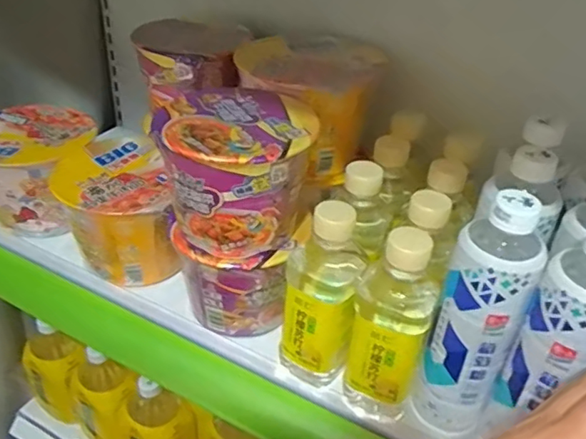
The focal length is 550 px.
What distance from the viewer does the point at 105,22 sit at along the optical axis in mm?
794

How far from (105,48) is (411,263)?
0.64 metres

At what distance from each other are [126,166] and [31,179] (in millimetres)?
104

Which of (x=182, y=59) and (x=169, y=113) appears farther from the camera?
(x=182, y=59)

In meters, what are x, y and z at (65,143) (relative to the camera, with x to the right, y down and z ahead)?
(-0.253, -0.085, 0.612)

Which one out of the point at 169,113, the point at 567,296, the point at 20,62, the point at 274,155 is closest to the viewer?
the point at 567,296

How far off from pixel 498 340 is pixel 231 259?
217mm

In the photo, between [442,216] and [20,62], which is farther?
[20,62]

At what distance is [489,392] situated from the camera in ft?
1.43

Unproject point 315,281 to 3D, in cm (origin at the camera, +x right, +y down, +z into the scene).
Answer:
(1.9, 5.4, 48.2)

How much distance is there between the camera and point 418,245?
392 mm

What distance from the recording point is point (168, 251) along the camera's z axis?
57.4 cm

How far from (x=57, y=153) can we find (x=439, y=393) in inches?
17.90

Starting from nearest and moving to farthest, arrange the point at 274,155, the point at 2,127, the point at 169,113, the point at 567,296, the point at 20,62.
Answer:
the point at 567,296 < the point at 274,155 < the point at 169,113 < the point at 2,127 < the point at 20,62

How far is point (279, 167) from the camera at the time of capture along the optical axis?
421 mm

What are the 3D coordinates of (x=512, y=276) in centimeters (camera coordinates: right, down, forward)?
(14.2, 3.7, 36.2)

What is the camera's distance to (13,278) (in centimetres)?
63.8

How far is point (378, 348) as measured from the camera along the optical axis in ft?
1.42

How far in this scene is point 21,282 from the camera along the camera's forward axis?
0.64 meters

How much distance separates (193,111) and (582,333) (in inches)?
13.14

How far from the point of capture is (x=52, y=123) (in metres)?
0.66

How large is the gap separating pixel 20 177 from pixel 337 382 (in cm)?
39.1

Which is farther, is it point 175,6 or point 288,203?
point 175,6
